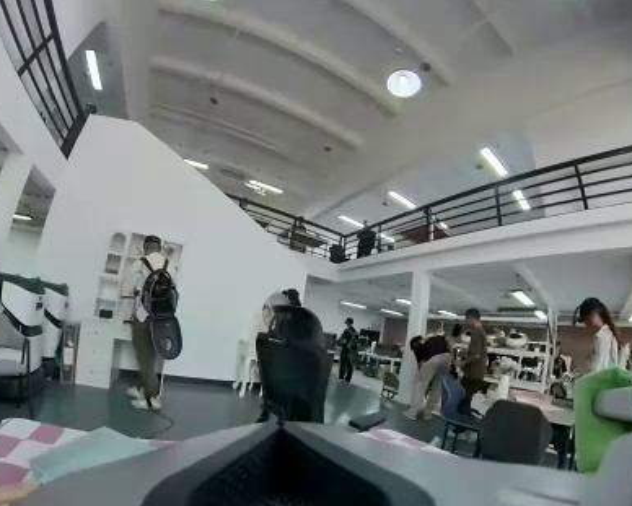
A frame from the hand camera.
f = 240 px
(1) How much distance separates the camera from the surface at <455, 155>? Give it in feet. Just the number.
Solution: 17.4
(2) How far off is the surface at <165, 438> from whoever took this picture? Give it in feet. Just the number.
Solution: 4.3
(3) How far back from the lens is the surface at <101, 231>? Give it in feet. Just the number.
Solution: 8.1
(4) Estimate the camera's range to the surface at <499, 200>. Give it in feet. Just the number.
Solution: 11.5
(5) From where this photo was taken, how far away is the surface at <171, 409>? Give it in feet. Just the number.
Solution: 6.1
(6) Can you estimate how far the surface at <455, 155> is from the surface at <168, 114>? Give it in feet. Just the number.
Solution: 23.4
(7) Is the surface at <427, 244> or the surface at <168, 114> the nearer one?
Solution: surface at <427, 244>
(8) What distance is there between the surface at <171, 409> and the surface at <101, 231>? Give it in feet. Just the number.
Solution: 7.8
